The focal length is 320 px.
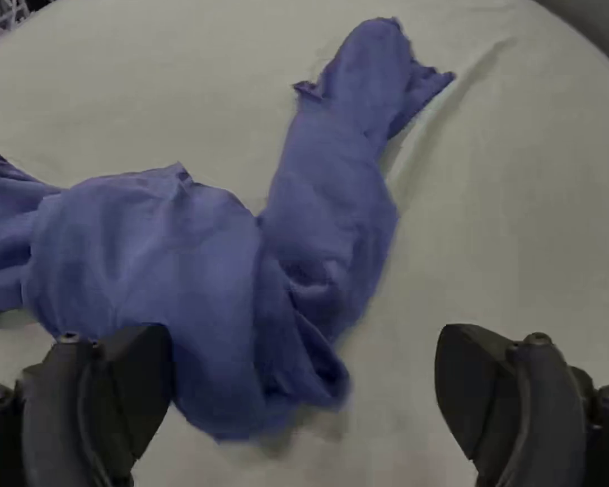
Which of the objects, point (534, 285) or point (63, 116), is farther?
point (63, 116)

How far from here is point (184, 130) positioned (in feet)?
0.91

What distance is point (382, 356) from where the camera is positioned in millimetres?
171

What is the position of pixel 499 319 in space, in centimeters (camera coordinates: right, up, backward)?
(12.1, -5.3, -17.6)

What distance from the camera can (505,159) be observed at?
248 mm

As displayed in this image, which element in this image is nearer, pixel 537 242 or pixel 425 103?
pixel 537 242

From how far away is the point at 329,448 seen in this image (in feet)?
0.48

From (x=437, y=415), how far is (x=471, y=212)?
5.71 inches

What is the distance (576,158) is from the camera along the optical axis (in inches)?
9.80

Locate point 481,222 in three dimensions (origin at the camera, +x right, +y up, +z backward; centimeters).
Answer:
(13.2, 1.1, -21.4)

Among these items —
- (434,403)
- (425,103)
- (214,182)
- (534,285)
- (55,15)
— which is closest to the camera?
(434,403)

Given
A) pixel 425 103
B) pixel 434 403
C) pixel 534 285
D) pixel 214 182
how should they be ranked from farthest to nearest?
1. pixel 425 103
2. pixel 214 182
3. pixel 534 285
4. pixel 434 403

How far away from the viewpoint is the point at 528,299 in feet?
0.59

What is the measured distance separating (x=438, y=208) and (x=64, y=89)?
20.09 inches

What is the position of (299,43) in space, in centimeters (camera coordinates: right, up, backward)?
(-0.7, 26.9, -37.3)

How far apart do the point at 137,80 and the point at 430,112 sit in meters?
0.36

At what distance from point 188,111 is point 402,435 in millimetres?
326

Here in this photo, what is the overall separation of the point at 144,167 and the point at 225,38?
0.27m

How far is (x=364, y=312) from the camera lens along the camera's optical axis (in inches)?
7.24

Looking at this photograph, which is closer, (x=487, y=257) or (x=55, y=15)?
(x=487, y=257)

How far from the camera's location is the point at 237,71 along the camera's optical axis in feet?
1.09

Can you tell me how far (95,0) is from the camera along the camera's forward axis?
0.68 meters

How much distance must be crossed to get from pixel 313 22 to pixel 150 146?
34.3 centimetres
